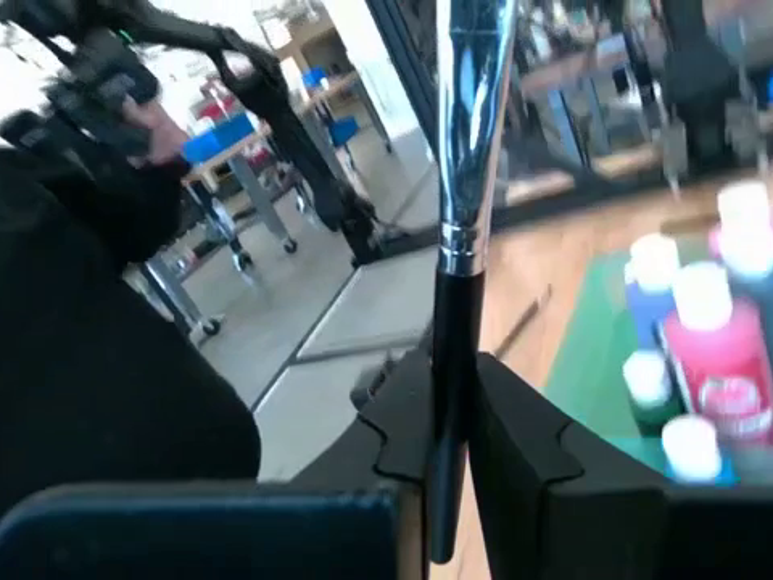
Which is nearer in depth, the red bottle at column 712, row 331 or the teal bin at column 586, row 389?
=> The red bottle
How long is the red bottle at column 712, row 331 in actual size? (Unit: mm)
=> 111 mm
